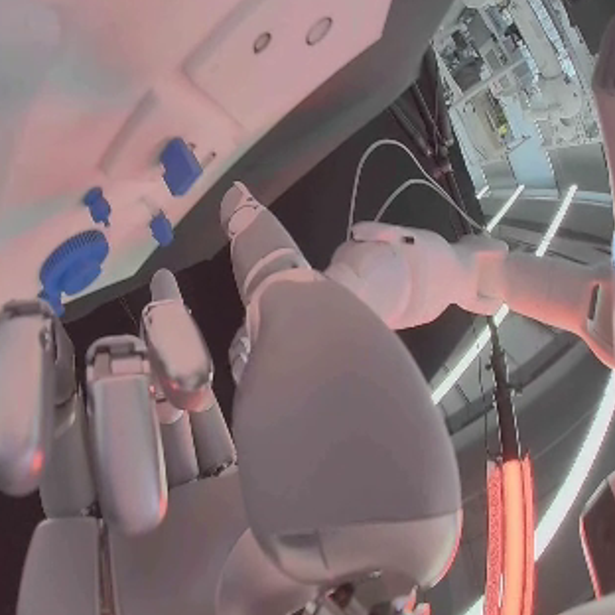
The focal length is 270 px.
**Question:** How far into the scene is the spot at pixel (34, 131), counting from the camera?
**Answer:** about 5.8cm

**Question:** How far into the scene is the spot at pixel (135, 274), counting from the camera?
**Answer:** about 34.3cm

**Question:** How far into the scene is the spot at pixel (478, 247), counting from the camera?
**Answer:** about 42.7cm

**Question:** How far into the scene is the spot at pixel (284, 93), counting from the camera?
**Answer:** about 20.3cm

